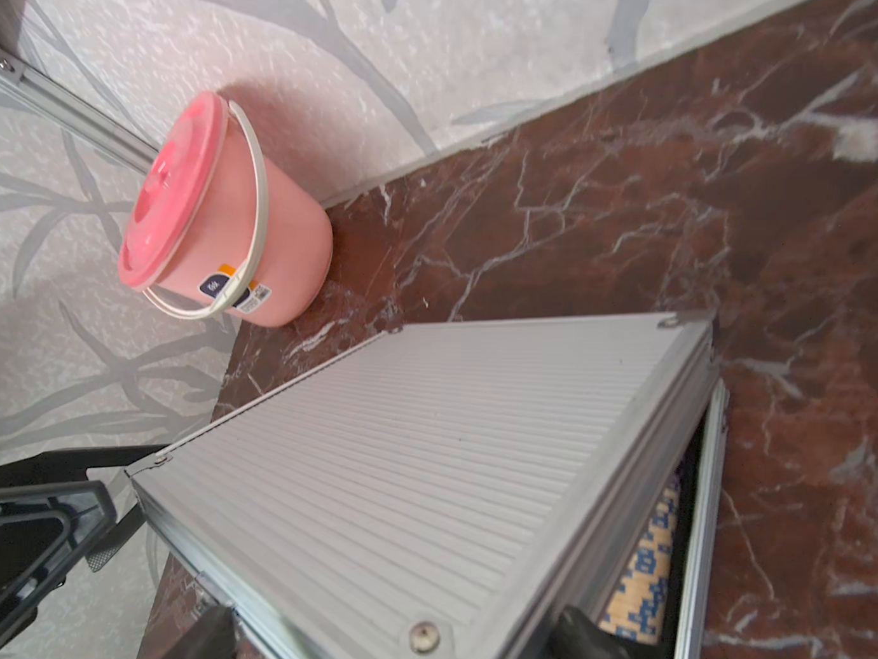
> From the fingertips, how far forward (along the gripper axis) is the pink bucket at <228, 236>? A rough figure will do.
39 cm
> How much lateral travel brings the tool tip in line with the pink bucket at <228, 236>? A rough figure will do.
Left 16 cm
